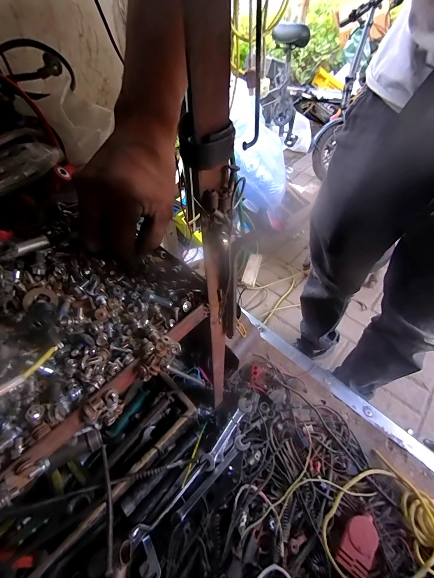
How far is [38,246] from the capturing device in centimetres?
23.3

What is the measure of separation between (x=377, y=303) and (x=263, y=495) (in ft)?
3.109

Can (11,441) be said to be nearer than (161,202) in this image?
Yes

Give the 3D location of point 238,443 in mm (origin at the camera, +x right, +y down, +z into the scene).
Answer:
(42, 301, 510)

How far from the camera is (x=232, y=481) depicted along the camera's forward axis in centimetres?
47.0

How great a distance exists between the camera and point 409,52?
0.331 meters

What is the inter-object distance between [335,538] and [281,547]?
95mm

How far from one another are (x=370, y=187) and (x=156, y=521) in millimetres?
636

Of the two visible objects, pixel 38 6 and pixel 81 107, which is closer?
pixel 81 107

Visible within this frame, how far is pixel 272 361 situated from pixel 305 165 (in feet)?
5.298

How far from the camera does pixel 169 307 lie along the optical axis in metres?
0.231

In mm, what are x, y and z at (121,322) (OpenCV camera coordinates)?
(-82, 29, 226)

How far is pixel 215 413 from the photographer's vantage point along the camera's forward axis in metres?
0.554

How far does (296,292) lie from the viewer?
118.4 centimetres

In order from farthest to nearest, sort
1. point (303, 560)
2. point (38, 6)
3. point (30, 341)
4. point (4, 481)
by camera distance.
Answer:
point (303, 560), point (38, 6), point (30, 341), point (4, 481)

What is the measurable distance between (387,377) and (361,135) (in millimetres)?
559

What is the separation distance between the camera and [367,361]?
0.682 m

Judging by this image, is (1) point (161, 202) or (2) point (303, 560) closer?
(1) point (161, 202)

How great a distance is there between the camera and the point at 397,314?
525mm

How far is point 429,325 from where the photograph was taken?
50.6 centimetres

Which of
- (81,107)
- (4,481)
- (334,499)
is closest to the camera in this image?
(4,481)

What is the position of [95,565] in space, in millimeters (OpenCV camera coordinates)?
(-168, 383, 363)

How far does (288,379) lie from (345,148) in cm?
48.8
